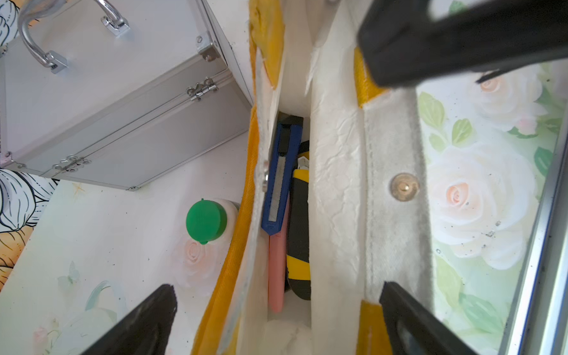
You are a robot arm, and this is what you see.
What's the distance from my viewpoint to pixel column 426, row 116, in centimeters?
It's roughly 30 centimeters from the lens.
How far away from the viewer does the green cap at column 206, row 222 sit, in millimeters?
The green cap at column 206, row 222 sits about 220 millimeters away.
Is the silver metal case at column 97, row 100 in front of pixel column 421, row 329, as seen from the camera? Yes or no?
No
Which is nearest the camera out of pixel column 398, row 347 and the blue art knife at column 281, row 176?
It looks like pixel column 398, row 347 is nearer.
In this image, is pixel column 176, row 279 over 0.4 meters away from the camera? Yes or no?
No
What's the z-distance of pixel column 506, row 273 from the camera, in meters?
Approximately 0.25 meters.
